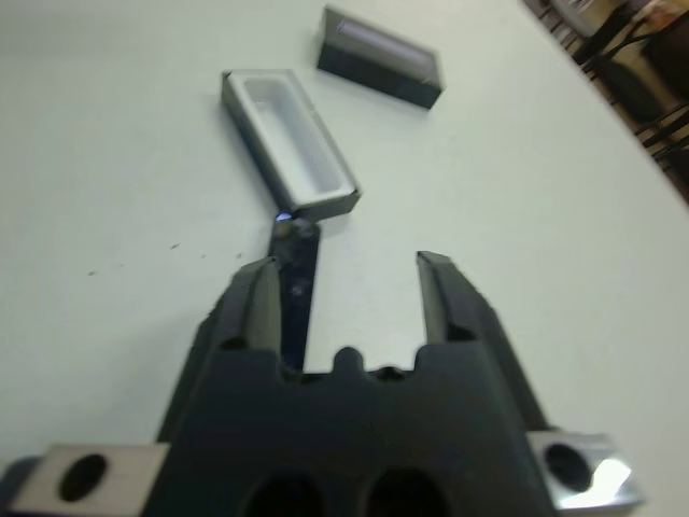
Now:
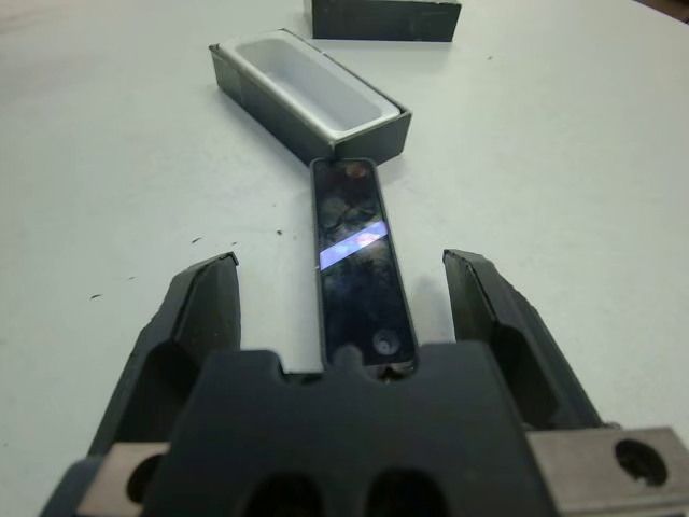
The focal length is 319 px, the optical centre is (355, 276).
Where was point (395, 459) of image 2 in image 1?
on the gripper
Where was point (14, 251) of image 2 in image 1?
[12, 210]
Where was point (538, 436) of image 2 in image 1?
on the gripper
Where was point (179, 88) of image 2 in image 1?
[180, 89]
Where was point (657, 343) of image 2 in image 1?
hidden
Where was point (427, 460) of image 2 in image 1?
on the gripper
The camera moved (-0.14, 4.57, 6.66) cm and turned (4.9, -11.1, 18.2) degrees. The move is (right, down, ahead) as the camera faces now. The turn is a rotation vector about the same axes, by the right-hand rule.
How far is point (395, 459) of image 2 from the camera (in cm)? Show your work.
In image 1: it moves with the camera, so can't triangulate
Estimated depth ≈ 4.5 cm
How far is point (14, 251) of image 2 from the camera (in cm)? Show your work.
In image 1: (12, 210)
Lens distortion: too large to triangulate
Estimated depth ≈ 13.8 cm
